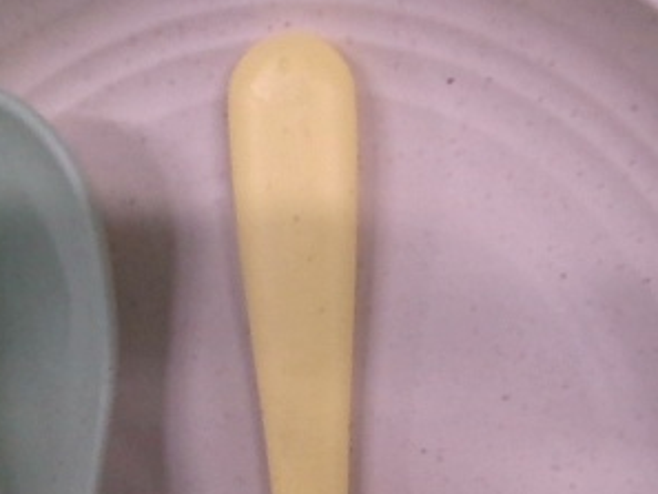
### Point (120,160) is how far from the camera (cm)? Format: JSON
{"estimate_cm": 15.4}

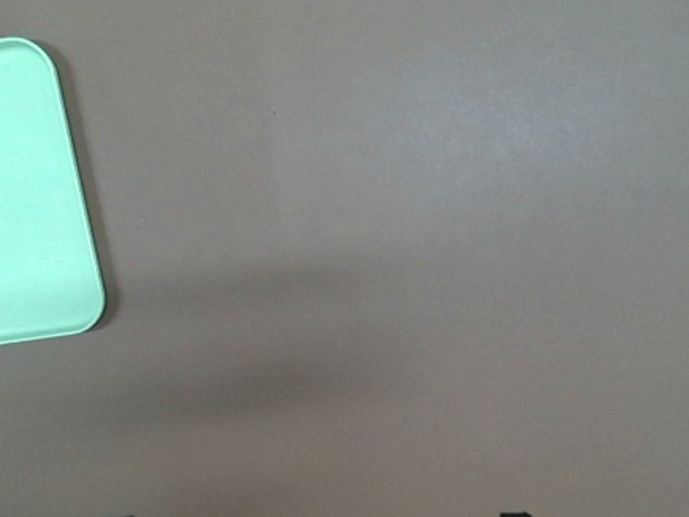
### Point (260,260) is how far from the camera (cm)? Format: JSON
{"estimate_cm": 56.8}

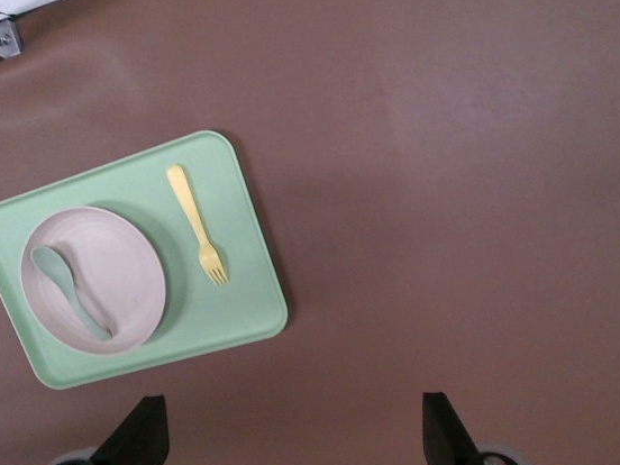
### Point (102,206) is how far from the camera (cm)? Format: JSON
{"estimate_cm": 55.9}

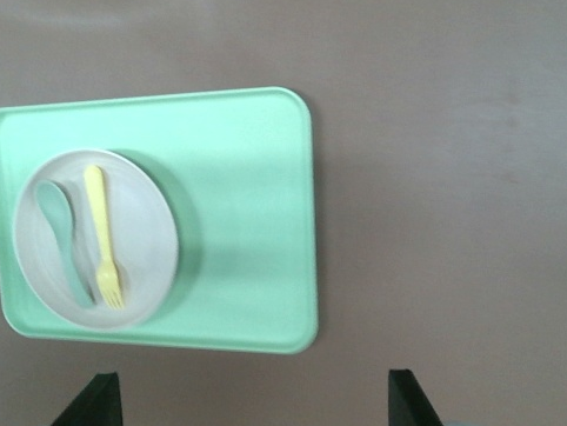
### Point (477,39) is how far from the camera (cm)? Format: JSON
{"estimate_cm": 39.7}

